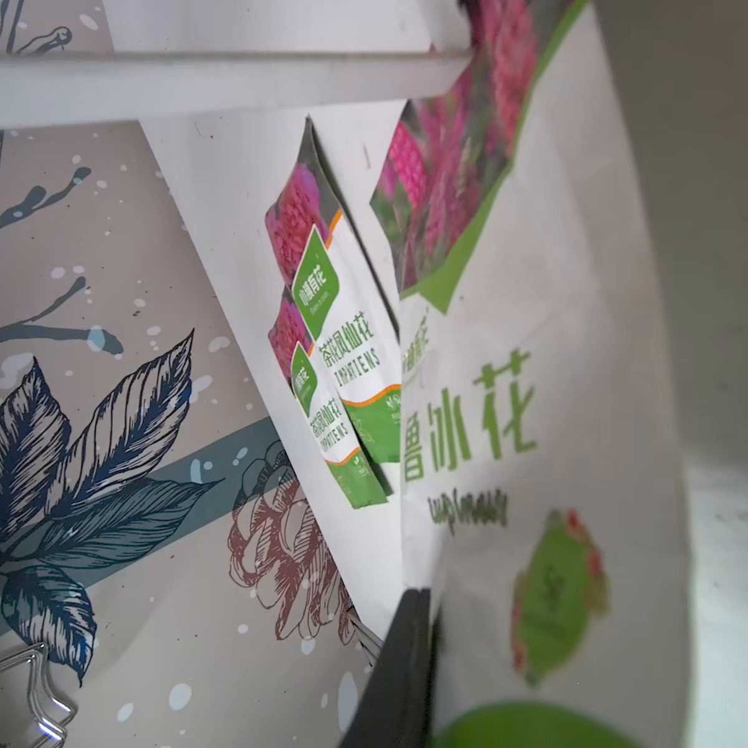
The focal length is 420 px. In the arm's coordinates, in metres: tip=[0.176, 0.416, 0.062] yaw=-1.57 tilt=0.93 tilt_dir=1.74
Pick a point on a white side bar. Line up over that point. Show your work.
White side bar: pixel (12, 97)
Going straight down, the gripper lands at: (582, 494)
Gap right in the picture ~ -0.048 m
Gap up in the picture ~ 0.092 m
Picture right, in the arm's axes = (cos(yaw), sin(yaw)) = (cos(-1.57), sin(-1.57)) = (0.001, -1.000)
Picture up, in the arm's axes = (-sin(yaw), cos(yaw)) = (1.000, 0.001)
Move = gap right * picture right + gap up * picture up = -0.048 * (0.001, -1.000) + 0.092 * (1.000, 0.001) = (0.092, 0.048) m
Goal = tip + move = (0.176, 0.416) + (0.092, 0.048) = (0.268, 0.464) m
Distance to move = sqrt(0.092**2 + 0.048**2) = 0.104 m
Lined up already (within 0.02 m)? 0.104 >= 0.02, so no
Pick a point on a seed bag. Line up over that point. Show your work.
Seed bag: pixel (315, 245)
Going straight down, the gripper lands at: (582, 494)
Gap right in the picture ~ -0.153 m
Gap up in the picture ~ 0.029 m
Picture right, in the arm's axes = (cos(yaw), sin(yaw)) = (cos(-1.57), sin(-1.57)) = (0.001, -1.000)
Picture up, in the arm's axes = (-sin(yaw), cos(yaw)) = (1.000, 0.001)
Move = gap right * picture right + gap up * picture up = -0.153 * (0.001, -1.000) + 0.029 * (1.000, 0.001) = (0.029, 0.153) m
Goal = tip + move = (0.176, 0.416) + (0.029, 0.153) = (0.205, 0.569) m
Distance to move = sqrt(0.029**2 + 0.153**2) = 0.156 m
Lined up already (within 0.02 m)? 0.156 >= 0.02, so no
